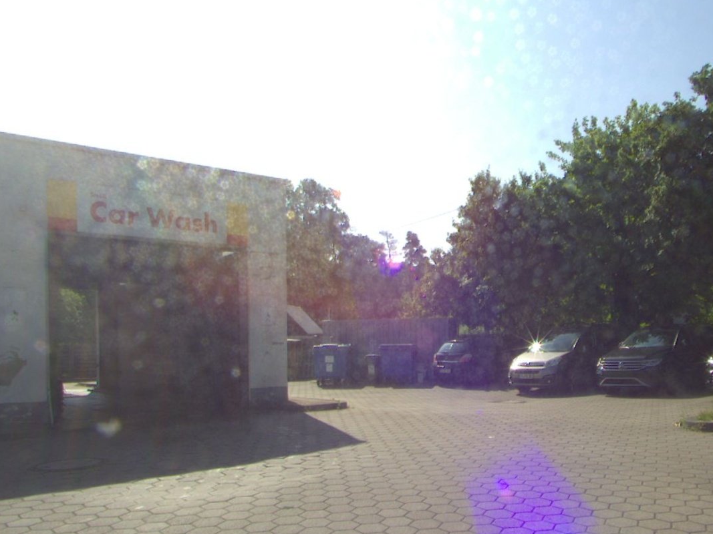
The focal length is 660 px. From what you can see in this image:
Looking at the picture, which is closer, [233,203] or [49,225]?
[49,225]

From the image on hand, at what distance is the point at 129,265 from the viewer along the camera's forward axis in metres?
14.6

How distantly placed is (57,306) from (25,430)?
3584mm

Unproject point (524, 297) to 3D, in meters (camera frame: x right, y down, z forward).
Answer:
(5.71, 0.97, 21.81)

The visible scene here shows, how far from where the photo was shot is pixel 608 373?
594 inches

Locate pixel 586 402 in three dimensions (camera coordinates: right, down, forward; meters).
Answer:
(5.25, 2.96, 14.29)

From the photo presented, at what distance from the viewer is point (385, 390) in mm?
19778

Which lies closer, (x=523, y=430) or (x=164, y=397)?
(x=523, y=430)

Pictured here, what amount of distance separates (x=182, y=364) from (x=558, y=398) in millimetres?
9070

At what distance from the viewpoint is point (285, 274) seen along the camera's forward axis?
547 inches

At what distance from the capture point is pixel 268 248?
45.1ft

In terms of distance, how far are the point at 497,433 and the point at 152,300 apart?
13.4 m

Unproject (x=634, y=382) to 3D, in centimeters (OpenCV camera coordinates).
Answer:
(661, 262, 1476)

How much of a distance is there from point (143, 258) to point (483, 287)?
40.6 feet

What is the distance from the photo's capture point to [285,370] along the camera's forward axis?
13.7 meters

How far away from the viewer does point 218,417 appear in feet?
38.5

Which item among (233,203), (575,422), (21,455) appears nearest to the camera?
(21,455)

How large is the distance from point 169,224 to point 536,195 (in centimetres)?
1381

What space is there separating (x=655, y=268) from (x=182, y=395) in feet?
42.7

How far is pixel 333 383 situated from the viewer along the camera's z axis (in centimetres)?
2267

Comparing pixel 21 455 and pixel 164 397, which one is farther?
pixel 164 397

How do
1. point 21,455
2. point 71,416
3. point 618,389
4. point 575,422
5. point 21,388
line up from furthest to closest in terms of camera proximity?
point 618,389 > point 71,416 > point 21,388 > point 575,422 > point 21,455

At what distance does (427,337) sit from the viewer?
23125mm
